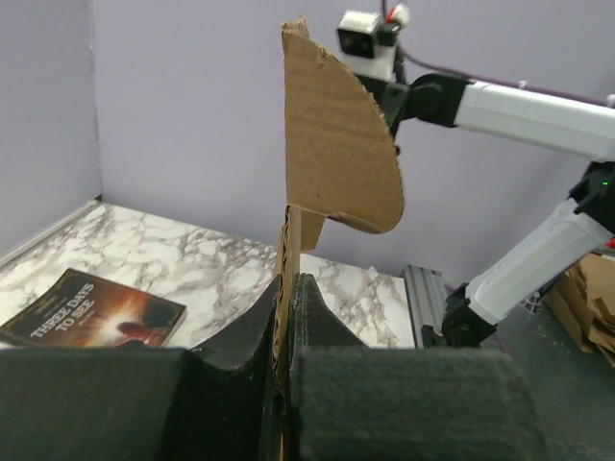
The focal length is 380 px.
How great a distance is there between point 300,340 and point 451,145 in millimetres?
743

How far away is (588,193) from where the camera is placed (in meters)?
0.442

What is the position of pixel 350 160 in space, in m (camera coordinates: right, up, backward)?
(0.012, 0.022, -0.111)

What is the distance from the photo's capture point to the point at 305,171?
11.3 cm

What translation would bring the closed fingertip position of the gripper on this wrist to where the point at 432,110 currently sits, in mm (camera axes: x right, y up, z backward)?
(151, 166, -294)

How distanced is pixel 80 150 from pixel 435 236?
0.790 metres

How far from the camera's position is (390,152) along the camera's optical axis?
110mm

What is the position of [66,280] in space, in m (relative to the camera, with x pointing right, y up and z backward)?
(-0.392, -0.073, -0.599)

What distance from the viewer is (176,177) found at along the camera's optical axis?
0.853 meters

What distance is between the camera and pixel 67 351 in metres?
0.034

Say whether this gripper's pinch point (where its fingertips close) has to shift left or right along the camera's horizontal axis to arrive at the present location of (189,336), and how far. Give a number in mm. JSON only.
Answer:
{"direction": "left", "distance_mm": 180}

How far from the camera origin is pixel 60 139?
716mm

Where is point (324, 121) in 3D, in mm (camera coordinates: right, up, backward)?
(4, 33, -109)

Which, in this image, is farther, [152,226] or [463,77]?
[152,226]

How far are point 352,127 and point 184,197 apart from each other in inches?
32.50

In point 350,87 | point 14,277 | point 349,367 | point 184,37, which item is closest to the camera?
point 349,367

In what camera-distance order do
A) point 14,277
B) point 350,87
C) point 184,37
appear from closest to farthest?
1. point 350,87
2. point 14,277
3. point 184,37

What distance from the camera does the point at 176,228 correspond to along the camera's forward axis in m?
0.831

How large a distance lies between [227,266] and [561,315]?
2.371 feet

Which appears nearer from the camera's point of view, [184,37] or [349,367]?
[349,367]

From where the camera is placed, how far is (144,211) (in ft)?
2.964

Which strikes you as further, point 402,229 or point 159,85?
point 402,229

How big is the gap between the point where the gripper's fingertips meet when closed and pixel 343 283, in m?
0.653

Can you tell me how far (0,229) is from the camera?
0.632 metres

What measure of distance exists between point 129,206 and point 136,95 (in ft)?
0.872

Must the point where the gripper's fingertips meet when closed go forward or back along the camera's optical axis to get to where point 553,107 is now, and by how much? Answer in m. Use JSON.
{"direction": "forward", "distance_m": 0.260}

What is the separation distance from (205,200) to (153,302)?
33.2 centimetres
